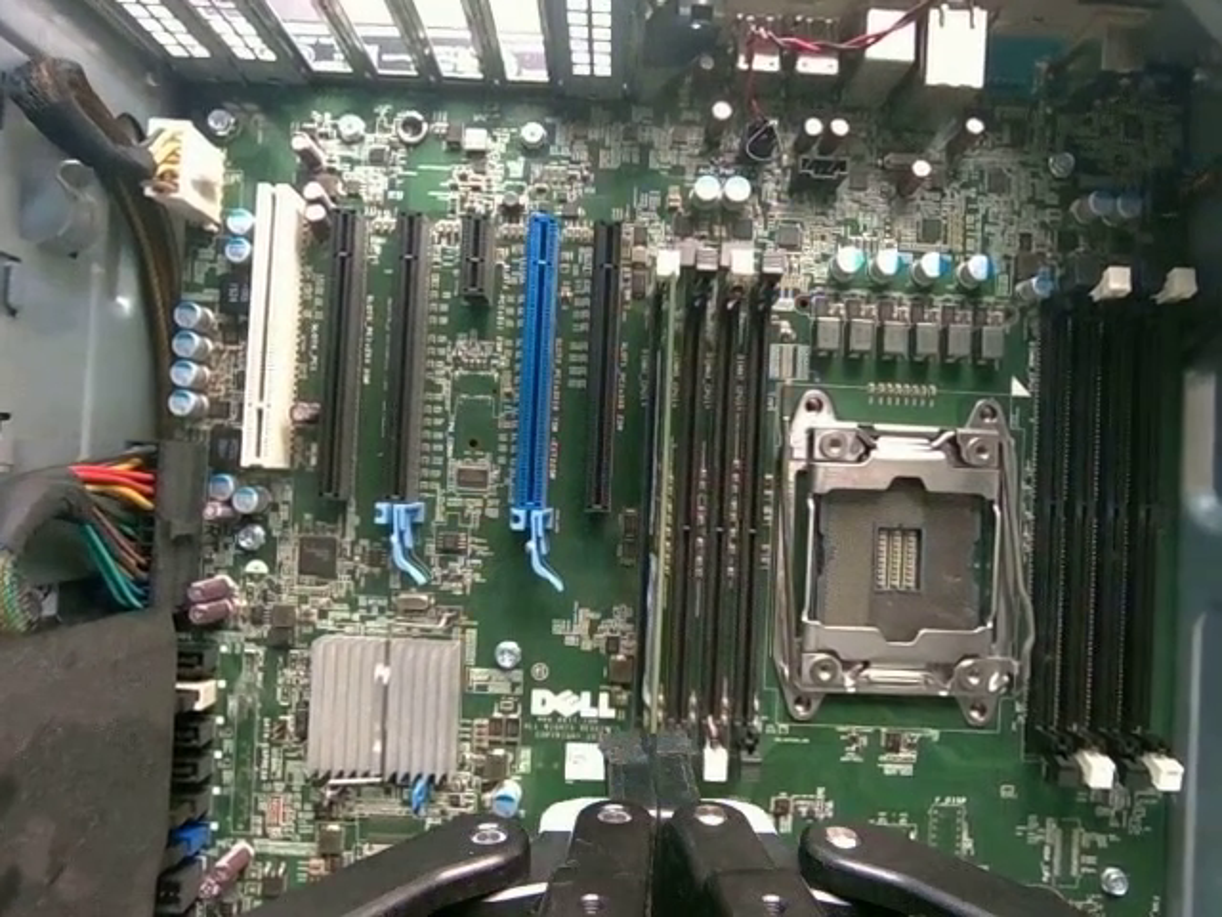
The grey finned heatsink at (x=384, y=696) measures 0.045 m across.
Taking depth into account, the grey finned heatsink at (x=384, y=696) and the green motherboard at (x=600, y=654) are 0.068 m apart.
